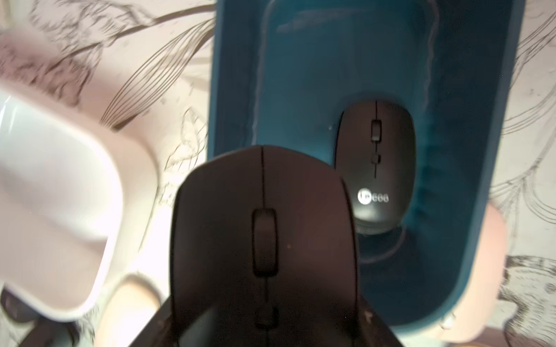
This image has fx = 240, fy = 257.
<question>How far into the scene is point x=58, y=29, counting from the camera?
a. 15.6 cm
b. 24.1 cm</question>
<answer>b.</answer>
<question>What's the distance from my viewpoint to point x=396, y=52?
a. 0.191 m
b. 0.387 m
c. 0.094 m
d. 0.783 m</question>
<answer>a.</answer>
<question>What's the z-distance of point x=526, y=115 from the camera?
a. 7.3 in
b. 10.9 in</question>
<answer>a.</answer>
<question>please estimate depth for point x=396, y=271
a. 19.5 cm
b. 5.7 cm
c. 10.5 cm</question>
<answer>a.</answer>
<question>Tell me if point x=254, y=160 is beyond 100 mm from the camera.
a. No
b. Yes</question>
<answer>a.</answer>
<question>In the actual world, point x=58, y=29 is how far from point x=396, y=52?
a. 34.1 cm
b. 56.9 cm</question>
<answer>a.</answer>
